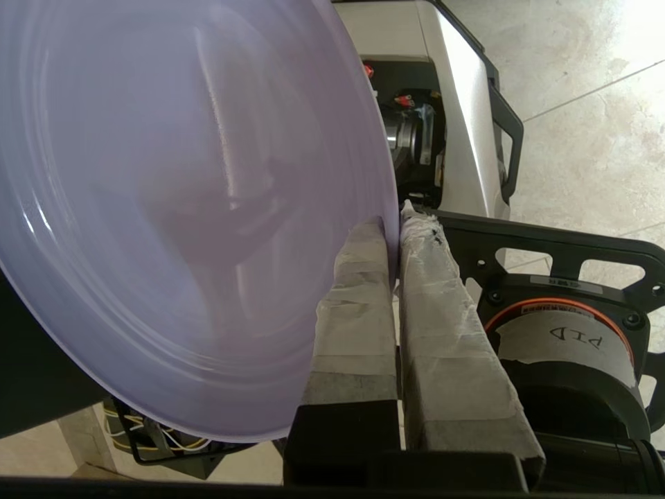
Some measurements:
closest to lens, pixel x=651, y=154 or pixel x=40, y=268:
pixel x=40, y=268
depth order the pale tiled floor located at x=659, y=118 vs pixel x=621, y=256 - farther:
the pale tiled floor located at x=659, y=118
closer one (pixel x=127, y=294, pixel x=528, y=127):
pixel x=127, y=294
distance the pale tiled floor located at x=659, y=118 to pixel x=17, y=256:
1.080m
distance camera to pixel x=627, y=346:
0.247m
